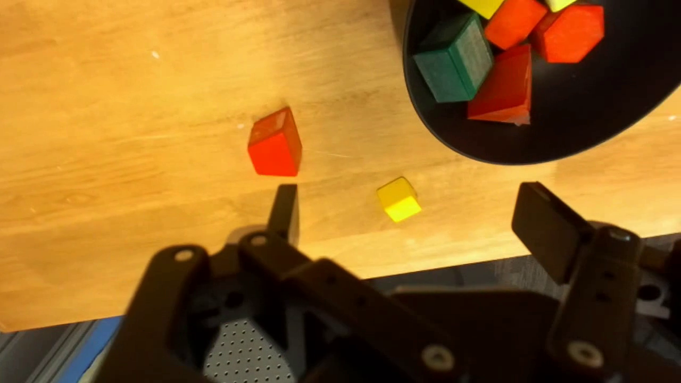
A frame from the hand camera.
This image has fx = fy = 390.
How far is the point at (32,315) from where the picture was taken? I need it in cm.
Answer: 42.9 centimetres
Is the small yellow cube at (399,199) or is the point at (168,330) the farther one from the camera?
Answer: The small yellow cube at (399,199)
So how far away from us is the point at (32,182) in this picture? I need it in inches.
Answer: 13.0 inches
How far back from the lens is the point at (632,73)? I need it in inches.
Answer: 9.7 inches
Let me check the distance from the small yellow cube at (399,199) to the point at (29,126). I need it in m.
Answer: 0.295 metres
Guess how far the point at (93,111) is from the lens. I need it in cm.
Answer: 29.4 centimetres
